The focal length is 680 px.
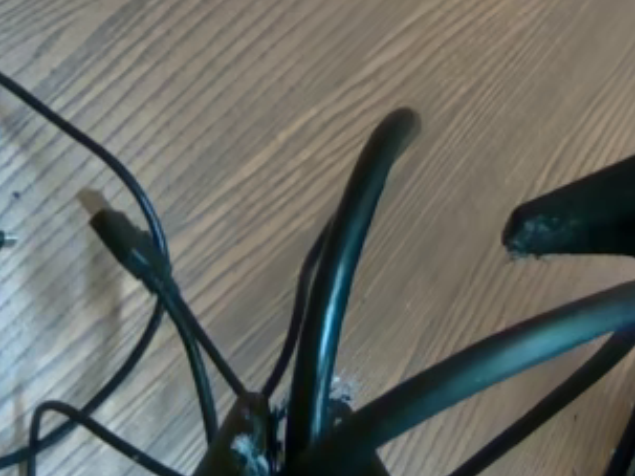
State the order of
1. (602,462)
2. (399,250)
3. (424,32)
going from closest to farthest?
(399,250) → (424,32) → (602,462)

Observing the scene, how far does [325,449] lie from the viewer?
0.077 m

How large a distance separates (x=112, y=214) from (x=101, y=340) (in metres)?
0.064

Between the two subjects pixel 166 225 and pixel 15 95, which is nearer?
pixel 15 95

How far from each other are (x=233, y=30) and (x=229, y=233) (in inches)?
4.91

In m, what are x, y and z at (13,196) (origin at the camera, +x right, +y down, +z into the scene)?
(-0.147, -0.020, 0.326)

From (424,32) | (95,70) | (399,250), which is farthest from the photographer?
(424,32)

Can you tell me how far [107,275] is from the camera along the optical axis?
34.7cm

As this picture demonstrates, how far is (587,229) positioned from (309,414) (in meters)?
0.102

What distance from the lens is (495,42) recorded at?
539mm

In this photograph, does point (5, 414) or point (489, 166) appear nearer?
point (5, 414)

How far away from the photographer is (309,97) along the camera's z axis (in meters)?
0.431

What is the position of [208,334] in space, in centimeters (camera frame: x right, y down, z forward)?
(-5.9, 5.2, 37.4)

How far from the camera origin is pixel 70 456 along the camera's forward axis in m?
0.328

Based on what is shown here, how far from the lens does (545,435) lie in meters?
0.511

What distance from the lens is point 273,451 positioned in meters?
0.083

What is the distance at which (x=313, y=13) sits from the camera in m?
0.440

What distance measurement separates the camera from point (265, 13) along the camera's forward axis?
419 millimetres

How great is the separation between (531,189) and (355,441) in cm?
49.3

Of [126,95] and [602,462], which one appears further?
[602,462]

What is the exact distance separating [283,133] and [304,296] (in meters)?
0.100

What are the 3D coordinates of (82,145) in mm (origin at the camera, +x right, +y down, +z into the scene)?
(-121, -48, 347)
